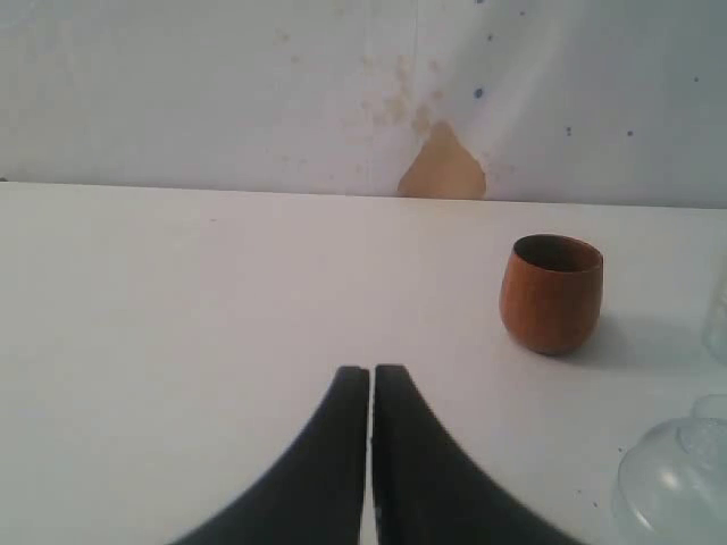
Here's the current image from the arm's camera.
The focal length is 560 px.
distance camera the brown wooden cup at 551,293
Spell it out.
=> Sixteen inches
distance camera the spot at 215,199
Spell it out.
=> Twenty-nine inches
distance camera the spot at 212,95
Spell it out.
=> Twenty-eight inches
distance camera the spot at 51,480
Spell it out.
=> Thirteen inches
distance camera the spot at 609,217
Spell it out.
=> Twenty-seven inches
distance camera the spot at 226,250
Spell it out.
=> Twenty-four inches
